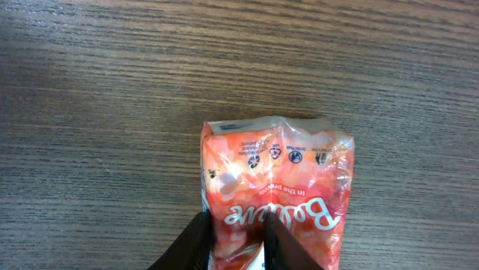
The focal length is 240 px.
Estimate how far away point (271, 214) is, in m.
0.09
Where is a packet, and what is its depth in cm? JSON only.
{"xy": [278, 160], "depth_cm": 8.3}
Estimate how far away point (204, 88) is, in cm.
9.9
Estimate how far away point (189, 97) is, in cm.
9.9
